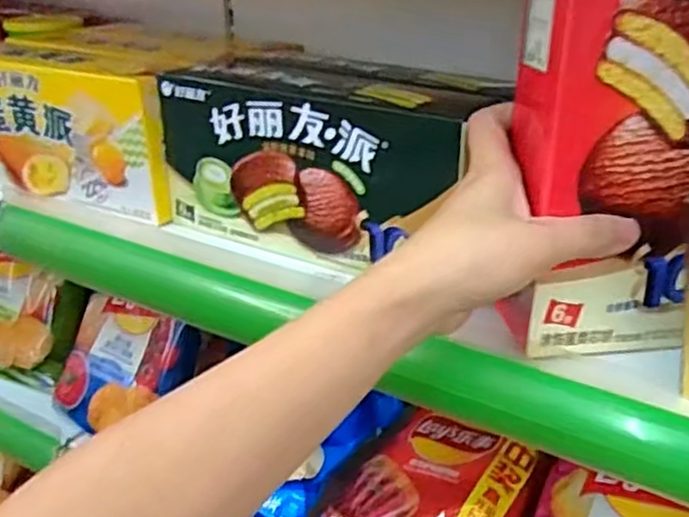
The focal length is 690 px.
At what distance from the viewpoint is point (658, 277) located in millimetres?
339

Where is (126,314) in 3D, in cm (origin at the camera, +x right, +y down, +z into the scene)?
(-20.8, 5.4, 68.1)

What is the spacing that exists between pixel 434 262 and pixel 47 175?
377 mm

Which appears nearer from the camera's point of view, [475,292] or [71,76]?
[475,292]

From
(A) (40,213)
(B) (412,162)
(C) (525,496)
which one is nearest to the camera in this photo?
(B) (412,162)

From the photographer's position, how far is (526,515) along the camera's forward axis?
0.52 m

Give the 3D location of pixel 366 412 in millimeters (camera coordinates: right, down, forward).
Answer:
(20, 138, 616)

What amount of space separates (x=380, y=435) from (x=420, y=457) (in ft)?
0.28

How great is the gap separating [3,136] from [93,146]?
0.316 feet

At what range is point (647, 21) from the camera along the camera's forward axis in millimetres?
289

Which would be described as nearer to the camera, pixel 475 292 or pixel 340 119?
pixel 475 292

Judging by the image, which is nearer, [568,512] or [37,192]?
[568,512]

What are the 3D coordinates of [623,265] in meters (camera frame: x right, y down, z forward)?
(0.139, 0.003, 0.335)

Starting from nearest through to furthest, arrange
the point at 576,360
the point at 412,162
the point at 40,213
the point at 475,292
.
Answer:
the point at 475,292 < the point at 576,360 < the point at 412,162 < the point at 40,213

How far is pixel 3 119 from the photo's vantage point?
1.809ft

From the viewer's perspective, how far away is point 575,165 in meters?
0.31

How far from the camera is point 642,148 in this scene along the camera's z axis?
31.2 cm

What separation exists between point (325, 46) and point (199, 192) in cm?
40.7

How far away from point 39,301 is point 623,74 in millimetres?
651

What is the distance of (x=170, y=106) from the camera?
1.601ft

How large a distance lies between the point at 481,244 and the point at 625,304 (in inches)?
3.92

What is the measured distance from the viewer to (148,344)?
643 millimetres

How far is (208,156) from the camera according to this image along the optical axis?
1.565 ft
